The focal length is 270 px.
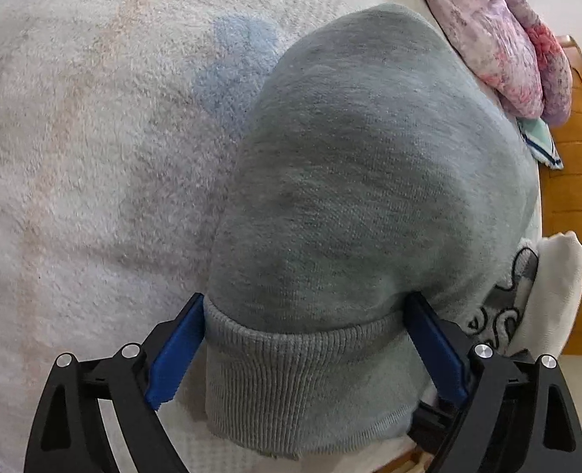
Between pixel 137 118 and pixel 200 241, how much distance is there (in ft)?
0.247

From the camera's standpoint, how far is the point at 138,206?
0.117 meters

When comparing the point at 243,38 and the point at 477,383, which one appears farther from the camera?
the point at 243,38

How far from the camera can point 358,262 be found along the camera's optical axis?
82mm

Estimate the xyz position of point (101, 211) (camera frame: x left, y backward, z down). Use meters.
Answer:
(0.095, -0.106, -0.011)

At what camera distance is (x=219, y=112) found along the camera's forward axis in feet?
0.447

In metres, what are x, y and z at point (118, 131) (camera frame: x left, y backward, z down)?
(0.090, -0.108, -0.052)

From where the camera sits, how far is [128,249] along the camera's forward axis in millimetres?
115

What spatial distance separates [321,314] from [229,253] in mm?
40

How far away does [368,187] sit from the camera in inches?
3.19

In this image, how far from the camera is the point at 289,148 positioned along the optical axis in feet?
0.290

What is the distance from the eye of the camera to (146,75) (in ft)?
0.364

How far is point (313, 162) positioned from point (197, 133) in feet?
0.264

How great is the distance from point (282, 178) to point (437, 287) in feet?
0.247

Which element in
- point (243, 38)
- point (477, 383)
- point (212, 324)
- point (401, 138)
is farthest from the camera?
point (243, 38)

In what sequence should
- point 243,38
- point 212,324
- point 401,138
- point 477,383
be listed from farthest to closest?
point 243,38, point 212,324, point 401,138, point 477,383

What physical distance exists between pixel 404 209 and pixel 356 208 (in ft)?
0.052

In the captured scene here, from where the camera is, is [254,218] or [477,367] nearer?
[477,367]

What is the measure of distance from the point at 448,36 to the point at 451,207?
50.8 centimetres

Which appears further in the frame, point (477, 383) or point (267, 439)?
point (267, 439)

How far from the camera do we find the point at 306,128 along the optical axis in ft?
0.278

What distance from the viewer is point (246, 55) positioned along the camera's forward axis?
14.1 centimetres

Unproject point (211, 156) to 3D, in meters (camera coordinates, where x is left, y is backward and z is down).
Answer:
(0.044, -0.136, -0.043)
